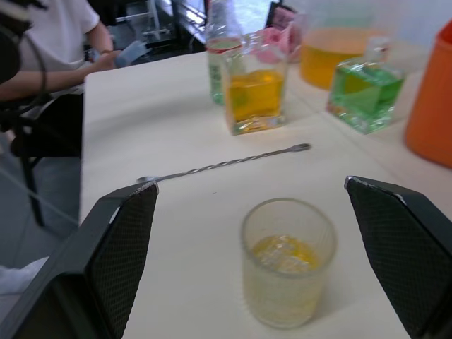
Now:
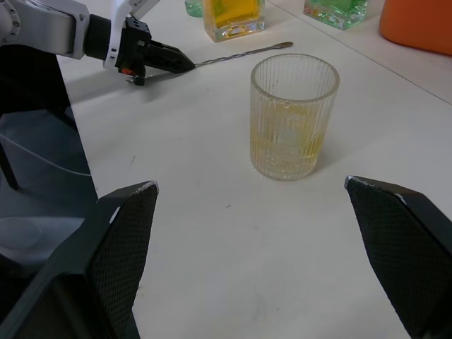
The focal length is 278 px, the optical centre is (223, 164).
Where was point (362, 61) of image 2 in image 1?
[382, 176]
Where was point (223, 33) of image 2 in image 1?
[241, 127]
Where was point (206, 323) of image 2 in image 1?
out of view
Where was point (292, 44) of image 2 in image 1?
[310, 146]
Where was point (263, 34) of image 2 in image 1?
[282, 131]
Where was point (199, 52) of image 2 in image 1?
[215, 146]
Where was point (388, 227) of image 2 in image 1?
on the gripper
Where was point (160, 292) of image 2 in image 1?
out of view
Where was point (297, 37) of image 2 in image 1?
[317, 139]
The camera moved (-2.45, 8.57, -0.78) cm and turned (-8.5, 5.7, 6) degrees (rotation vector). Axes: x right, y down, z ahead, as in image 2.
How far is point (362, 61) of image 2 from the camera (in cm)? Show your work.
In image 1: (382, 176)
Lens distortion: small
Without the rotation = (382, 176) rotated by (8.5, -5.7, -6) degrees = (347, 120)
Shift in y = 120 - 61 = 59 px
Pixels from centre = 120 - 164 = -44 px
Depth = (focal length · move down - pixels from centre · move ahead) / shift = (278 · 8.57 - (-44) · (-0.78)) / 59 = (2382.46 - 34.32) / 59 = 2348.14 / 59 = 39.8 cm
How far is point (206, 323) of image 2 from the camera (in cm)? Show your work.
In image 1: out of view, so can't triangulate
Depth by eye ≈ 19.0 cm
